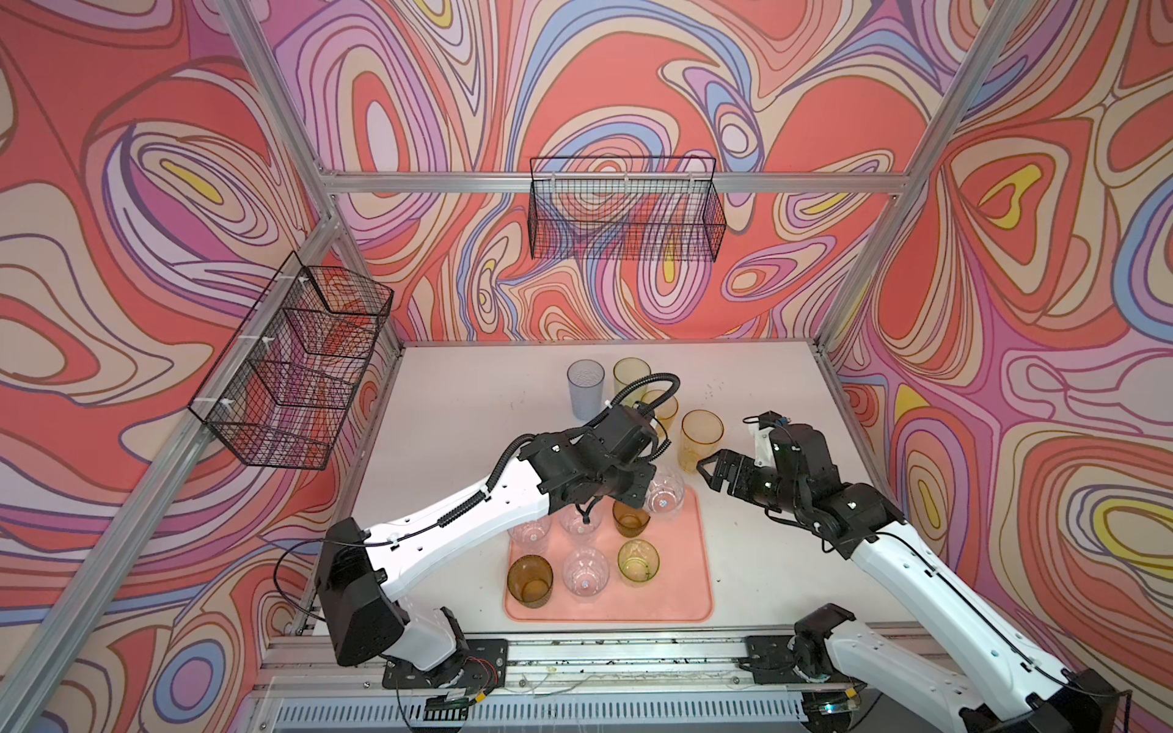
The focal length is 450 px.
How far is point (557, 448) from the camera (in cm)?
51.8
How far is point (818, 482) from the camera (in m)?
0.576
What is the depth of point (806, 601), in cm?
82.1
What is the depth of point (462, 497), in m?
0.465
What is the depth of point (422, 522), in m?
0.442
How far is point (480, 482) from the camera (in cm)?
48.1
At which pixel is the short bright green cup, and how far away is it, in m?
(638, 561), 0.850 m
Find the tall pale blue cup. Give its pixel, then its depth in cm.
(585, 377), 104.4 cm
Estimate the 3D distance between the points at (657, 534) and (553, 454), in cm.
46.4
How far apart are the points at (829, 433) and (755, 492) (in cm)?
49.0
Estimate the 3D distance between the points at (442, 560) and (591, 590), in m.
0.440
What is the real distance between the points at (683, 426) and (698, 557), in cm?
25.3
